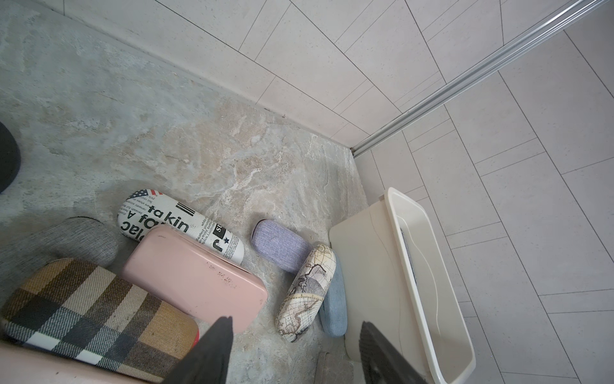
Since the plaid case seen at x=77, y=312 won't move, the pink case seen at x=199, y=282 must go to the left in the image to meet it.
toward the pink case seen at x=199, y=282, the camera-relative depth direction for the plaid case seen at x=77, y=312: farther
